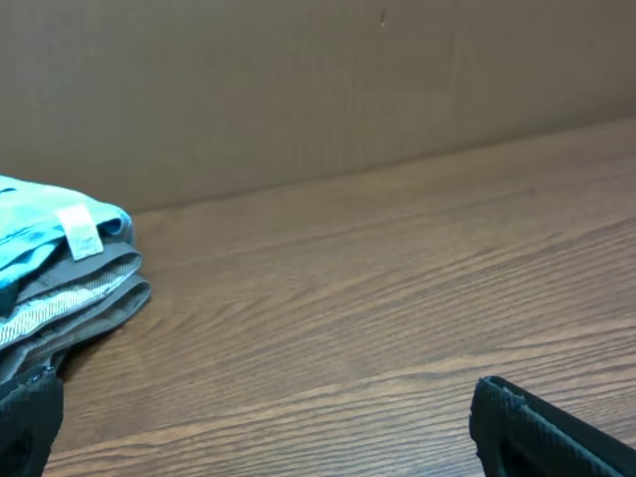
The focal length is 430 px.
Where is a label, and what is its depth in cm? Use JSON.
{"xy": [76, 219], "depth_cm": 37.5}
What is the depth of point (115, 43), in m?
0.49
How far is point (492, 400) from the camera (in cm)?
8.7
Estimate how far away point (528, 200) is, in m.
0.49
